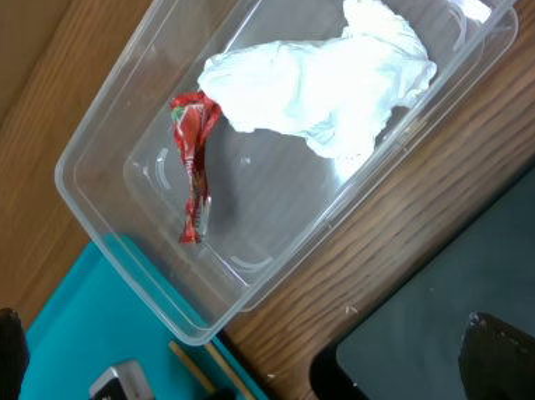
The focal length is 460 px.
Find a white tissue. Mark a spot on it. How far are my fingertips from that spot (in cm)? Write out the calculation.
Where the fingertips would meet: pixel (240, 335), depth: about 9.5 cm
White tissue: pixel (315, 91), depth: about 33.9 cm
Forward = object depth - fingertip depth = 33.9 - 9.5 = 24.4 cm
Right of the fingertips: about 5.6 cm
Down from the fingertips: about -9.2 cm
Distance = sqrt(forward^2 + right^2 + down^2) = sqrt(24.4^2 + 5.6^2 + (-9.2)^2) = 26.7 cm
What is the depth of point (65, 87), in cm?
50.7
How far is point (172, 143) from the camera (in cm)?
43.5
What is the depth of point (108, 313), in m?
0.49
